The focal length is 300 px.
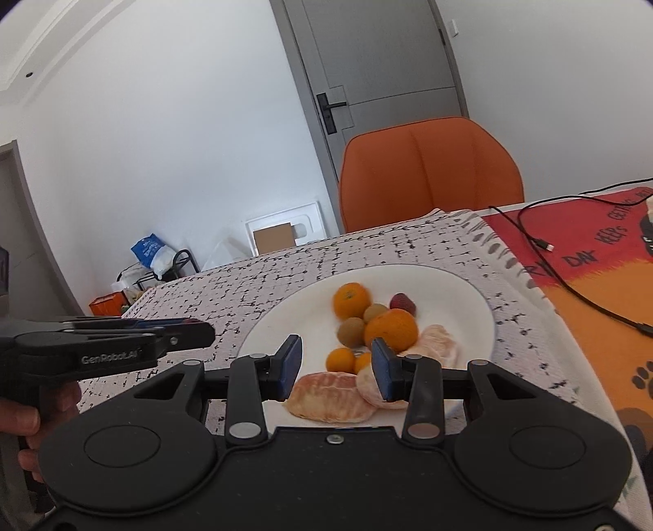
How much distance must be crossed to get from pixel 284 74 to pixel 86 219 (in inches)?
73.85

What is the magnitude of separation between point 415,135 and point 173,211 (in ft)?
5.444

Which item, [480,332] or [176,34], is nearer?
[480,332]

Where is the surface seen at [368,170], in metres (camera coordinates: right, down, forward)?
(0.079, -0.238, 0.704)

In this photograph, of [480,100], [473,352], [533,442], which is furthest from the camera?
[480,100]

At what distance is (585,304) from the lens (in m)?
0.217

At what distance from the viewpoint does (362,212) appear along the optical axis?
0.691 m

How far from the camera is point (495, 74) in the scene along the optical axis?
966 mm

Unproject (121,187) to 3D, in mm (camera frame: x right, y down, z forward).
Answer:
(-1512, -581, 1704)

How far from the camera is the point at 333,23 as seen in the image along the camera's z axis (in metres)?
1.248

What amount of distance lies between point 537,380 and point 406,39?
5.700 feet

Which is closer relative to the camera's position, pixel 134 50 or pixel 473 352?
pixel 473 352

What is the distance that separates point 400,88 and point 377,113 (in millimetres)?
193

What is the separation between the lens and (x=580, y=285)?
0.796 ft

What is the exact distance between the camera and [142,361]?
131mm

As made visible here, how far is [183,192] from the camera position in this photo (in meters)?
1.728

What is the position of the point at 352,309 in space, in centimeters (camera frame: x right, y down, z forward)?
(1.6, 3.5, 27.5)

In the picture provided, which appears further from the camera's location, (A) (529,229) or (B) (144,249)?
(B) (144,249)

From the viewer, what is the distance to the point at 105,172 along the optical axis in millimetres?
1649

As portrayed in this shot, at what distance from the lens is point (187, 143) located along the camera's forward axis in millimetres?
1590

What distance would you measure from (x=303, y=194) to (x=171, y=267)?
3.224 ft

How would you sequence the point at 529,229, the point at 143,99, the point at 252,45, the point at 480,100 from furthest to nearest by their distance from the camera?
1. the point at 143,99
2. the point at 252,45
3. the point at 480,100
4. the point at 529,229

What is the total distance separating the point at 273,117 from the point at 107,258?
1.720 metres
